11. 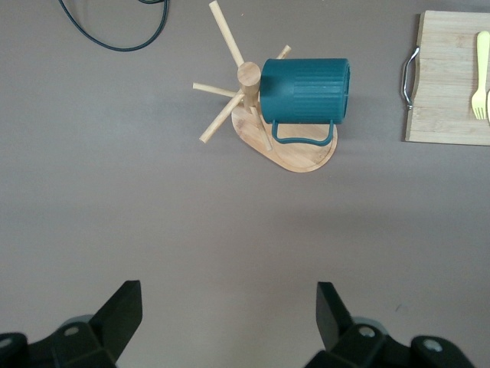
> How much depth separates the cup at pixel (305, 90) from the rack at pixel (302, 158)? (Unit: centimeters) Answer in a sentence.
Depth difference is 25.3 centimeters.
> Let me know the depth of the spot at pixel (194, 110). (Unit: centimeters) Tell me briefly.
About 58.8 centimeters.
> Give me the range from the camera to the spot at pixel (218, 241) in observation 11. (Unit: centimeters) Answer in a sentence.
I'd say 62.5 centimeters.
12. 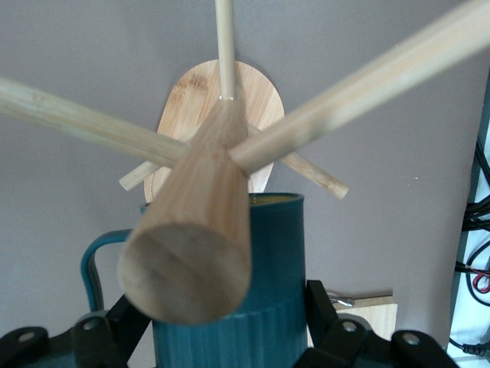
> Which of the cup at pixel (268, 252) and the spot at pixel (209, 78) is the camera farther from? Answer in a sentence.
That's the spot at pixel (209, 78).
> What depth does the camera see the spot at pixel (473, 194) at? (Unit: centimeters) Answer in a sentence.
The camera is 37.4 centimeters from the spot at pixel (473, 194).
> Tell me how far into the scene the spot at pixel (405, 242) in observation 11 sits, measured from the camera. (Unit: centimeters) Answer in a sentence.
The camera is 61.9 centimeters from the spot at pixel (405, 242) in observation 11.
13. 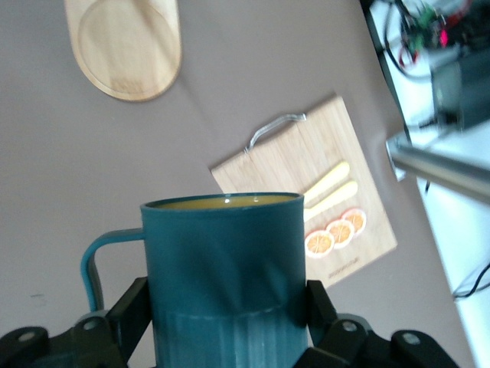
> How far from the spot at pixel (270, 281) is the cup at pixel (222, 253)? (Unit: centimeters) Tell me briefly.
About 2.4 centimeters apart.
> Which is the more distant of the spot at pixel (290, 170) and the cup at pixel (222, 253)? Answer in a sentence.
It would be the spot at pixel (290, 170).
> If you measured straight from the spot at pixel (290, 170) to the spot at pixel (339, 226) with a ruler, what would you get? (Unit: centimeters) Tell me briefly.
About 14.7 centimeters, straight-line.
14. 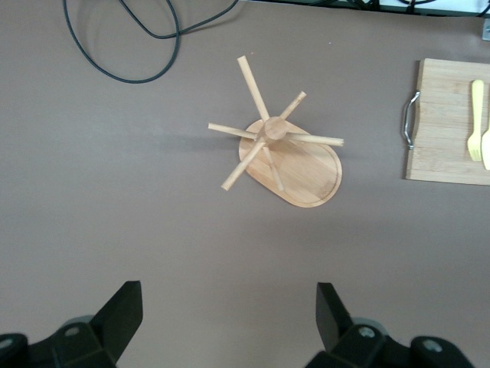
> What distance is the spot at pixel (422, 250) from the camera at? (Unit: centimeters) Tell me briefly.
About 62.6 centimeters.
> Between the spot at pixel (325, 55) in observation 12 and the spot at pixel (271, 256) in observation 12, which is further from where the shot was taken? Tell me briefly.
Farther: the spot at pixel (325, 55) in observation 12
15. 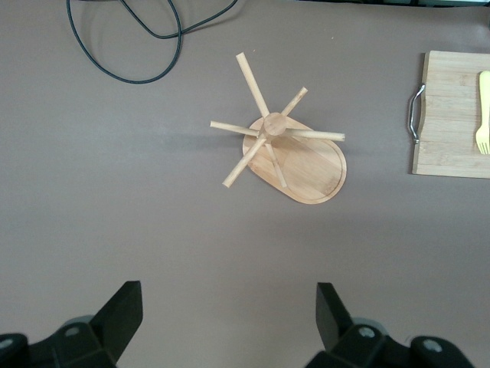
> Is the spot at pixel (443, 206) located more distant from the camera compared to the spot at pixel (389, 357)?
yes
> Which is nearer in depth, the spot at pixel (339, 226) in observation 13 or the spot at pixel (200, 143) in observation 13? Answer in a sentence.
That would be the spot at pixel (200, 143) in observation 13.
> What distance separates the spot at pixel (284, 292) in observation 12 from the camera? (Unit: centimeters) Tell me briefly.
12.1 centimeters from the camera.
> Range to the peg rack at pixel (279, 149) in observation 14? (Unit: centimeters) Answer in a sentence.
It's roughly 59.1 centimeters from the lens.
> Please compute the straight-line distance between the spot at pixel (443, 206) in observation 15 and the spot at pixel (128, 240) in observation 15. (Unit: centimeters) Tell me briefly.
roughly 65.5 centimeters
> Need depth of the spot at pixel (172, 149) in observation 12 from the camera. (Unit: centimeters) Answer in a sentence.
That's 9.4 centimeters.
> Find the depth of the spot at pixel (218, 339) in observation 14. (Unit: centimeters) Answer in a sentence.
It's roughly 63.0 centimeters from the lens.
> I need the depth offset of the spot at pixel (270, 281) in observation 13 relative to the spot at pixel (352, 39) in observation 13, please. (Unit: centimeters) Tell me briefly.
-33.6 centimeters, approximately.
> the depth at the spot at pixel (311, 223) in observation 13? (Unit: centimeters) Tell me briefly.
53.1 centimeters or so.
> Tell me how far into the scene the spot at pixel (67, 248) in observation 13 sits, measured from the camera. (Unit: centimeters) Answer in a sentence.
I'd estimate 47.3 centimeters.
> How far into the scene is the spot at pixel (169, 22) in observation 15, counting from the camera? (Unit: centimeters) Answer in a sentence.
It's 57.3 centimeters away.
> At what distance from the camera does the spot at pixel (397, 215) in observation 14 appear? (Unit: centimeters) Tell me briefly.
61.7 centimeters.
